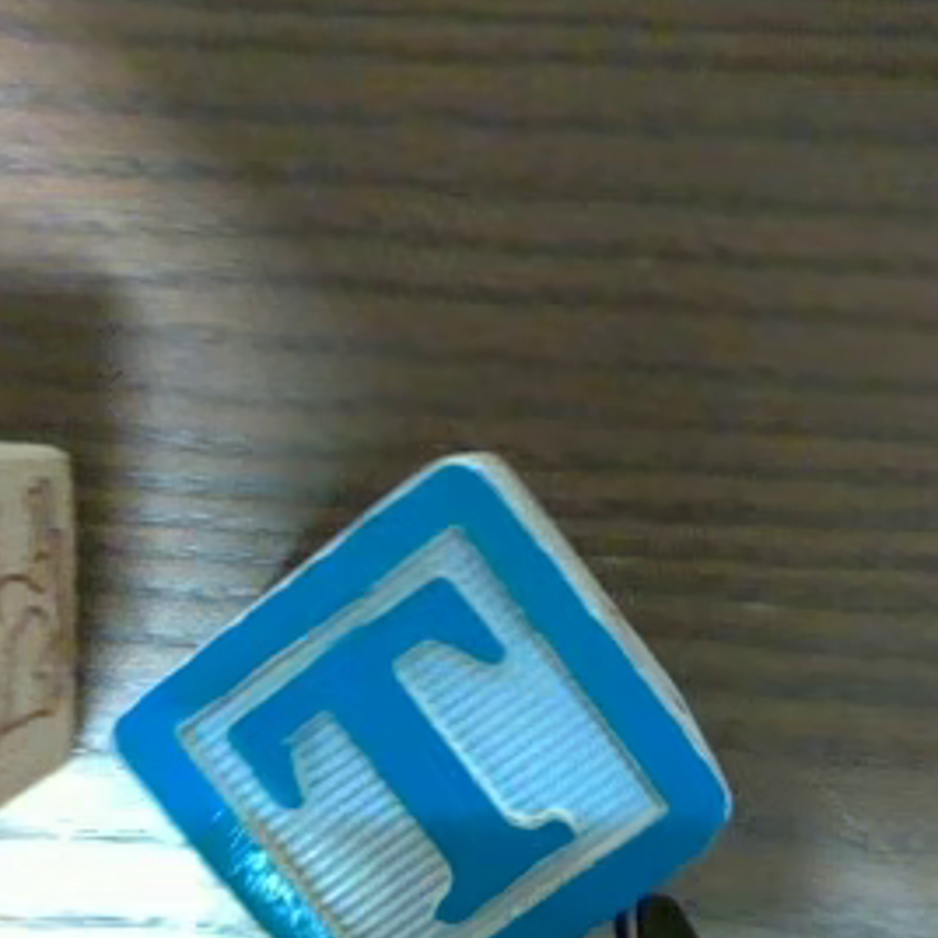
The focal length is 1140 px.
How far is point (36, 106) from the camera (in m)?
0.095
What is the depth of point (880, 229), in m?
0.098
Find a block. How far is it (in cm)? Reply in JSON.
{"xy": [421, 757], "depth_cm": 7.9}
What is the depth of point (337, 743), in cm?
7.9
